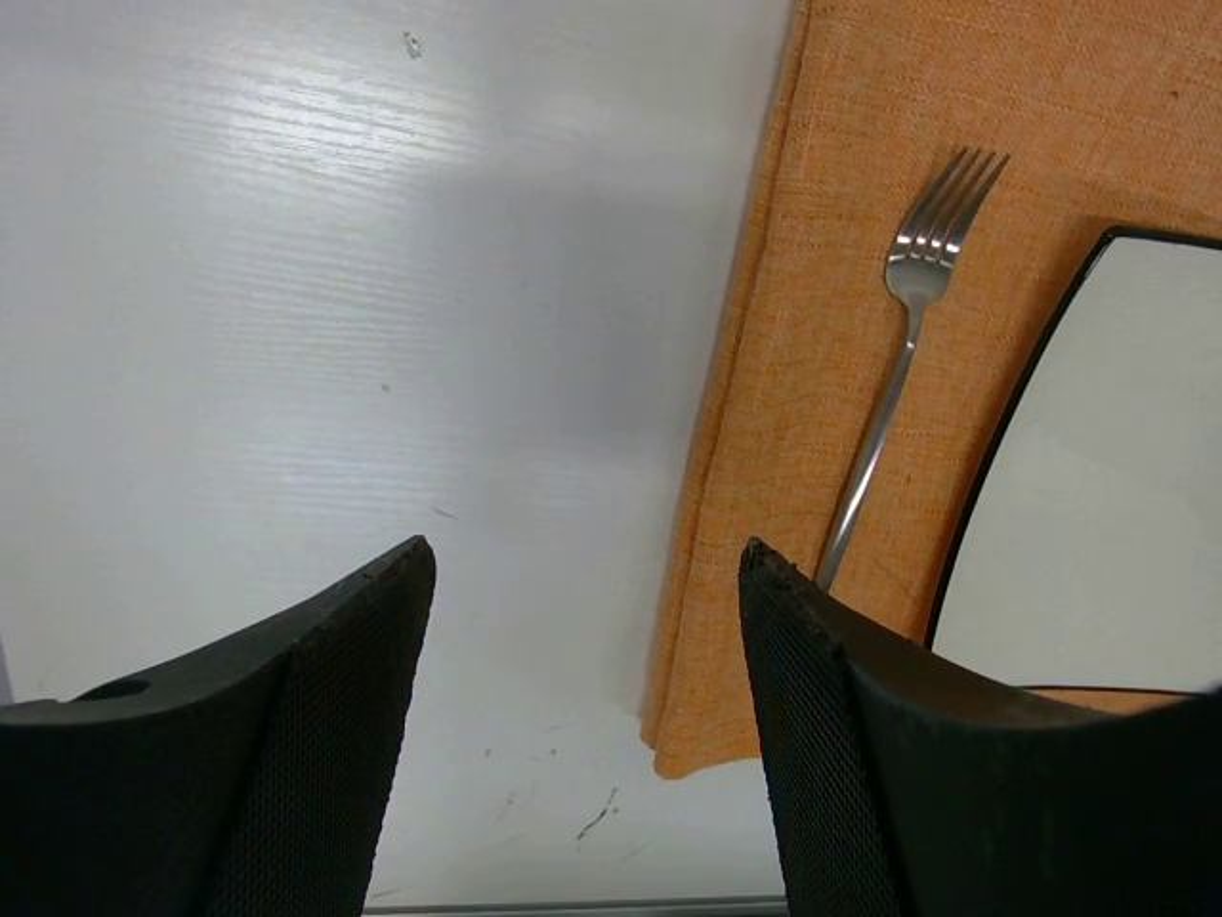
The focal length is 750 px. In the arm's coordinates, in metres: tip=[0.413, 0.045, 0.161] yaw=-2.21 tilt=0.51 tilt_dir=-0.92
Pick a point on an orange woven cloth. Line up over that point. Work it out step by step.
Orange woven cloth: pixel (1096, 90)
Where the gripper would land: (538, 361)
Error right in the image ≈ 0.194 m
Error up in the image ≈ 0.094 m
Image right, in the arm's axes = (cos(yaw), sin(yaw)) = (cos(-2.21), sin(-2.21)) = (-0.597, -0.803)
Image up, in the arm's axes = (-sin(yaw), cos(yaw)) = (0.803, -0.597)
Move = error right × image right + error up × image up = 0.194 × (-0.597, -0.803) + 0.094 × (0.803, -0.597) = (-0.040, -0.212) m
Target = tip + move = (0.413, 0.045) + (-0.040, -0.212) = (0.373, -0.167) m
Length of the move = √((-0.040)² + (-0.212)²) = 0.216 m
Lined up before the move (within 0.02 m)? 0.216 ≥ 0.02, so no
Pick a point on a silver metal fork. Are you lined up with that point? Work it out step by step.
Silver metal fork: pixel (930, 237)
Where the gripper would land: (538, 361)
Error right in the image ≈ 0.144 m
Error up in the image ≈ 0.045 m
Image right, in the arm's axes = (cos(yaw), sin(yaw)) = (cos(-2.21), sin(-2.21)) = (-0.597, -0.803)
Image up, in the arm's axes = (-sin(yaw), cos(yaw)) = (0.803, -0.597)
Move = error right × image right + error up × image up = 0.144 × (-0.597, -0.803) + 0.045 × (0.803, -0.597) = (-0.050, -0.142) m
Target = tip + move = (0.413, 0.045) + (-0.050, -0.142) = (0.363, -0.097) m
Length of the move = √((-0.050)² + (-0.142)²) = 0.151 m
Lined up (within 0.02 m)? 0.151 ≥ 0.02, so no
